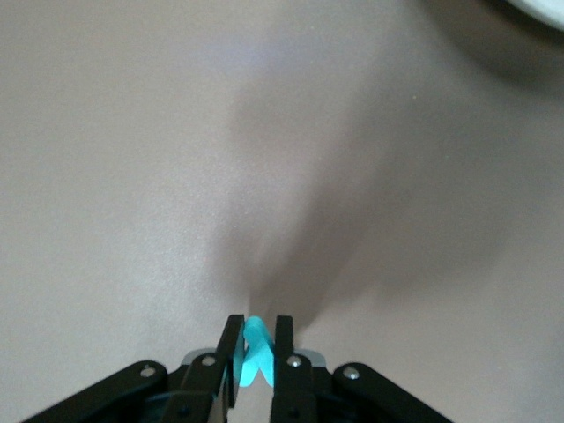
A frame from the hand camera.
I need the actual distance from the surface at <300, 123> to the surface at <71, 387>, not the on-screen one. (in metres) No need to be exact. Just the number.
0.19

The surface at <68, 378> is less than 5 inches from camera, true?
No.

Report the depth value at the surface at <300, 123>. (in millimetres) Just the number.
159

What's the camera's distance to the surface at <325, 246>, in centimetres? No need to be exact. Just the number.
17

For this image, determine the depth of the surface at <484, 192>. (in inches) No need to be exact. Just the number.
6

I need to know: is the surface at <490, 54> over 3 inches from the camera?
Yes.

